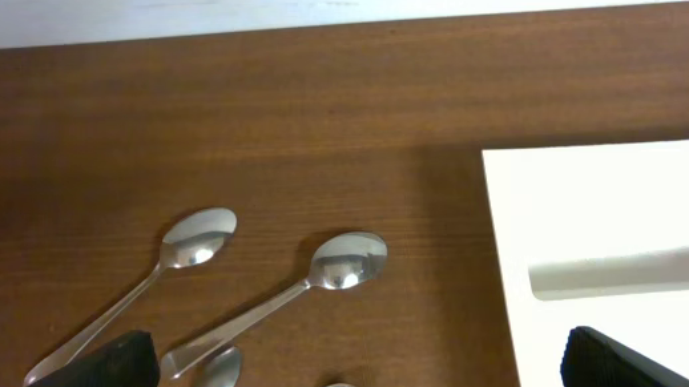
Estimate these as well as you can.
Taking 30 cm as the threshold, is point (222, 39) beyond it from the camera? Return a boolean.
True
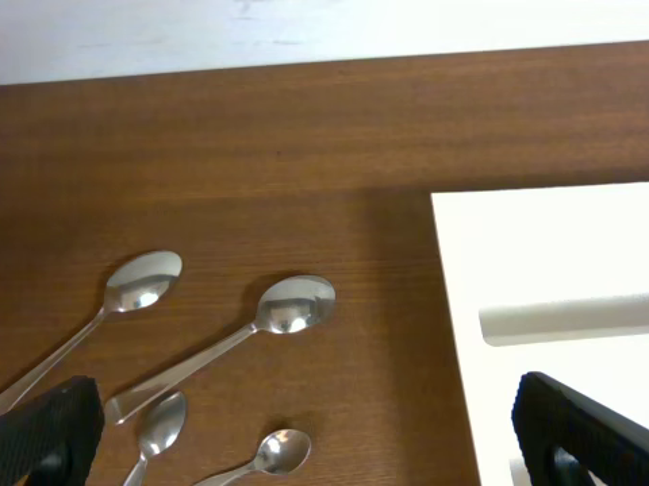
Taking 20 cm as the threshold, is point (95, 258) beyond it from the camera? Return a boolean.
True
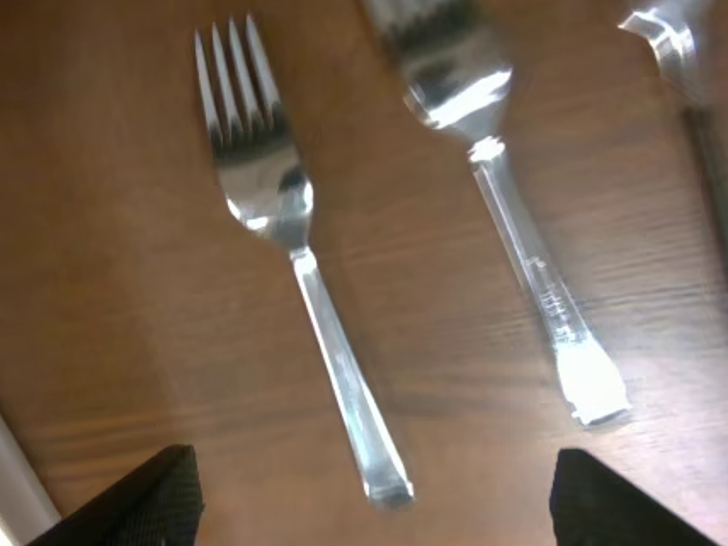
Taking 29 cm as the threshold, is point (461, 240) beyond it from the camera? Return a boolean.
False
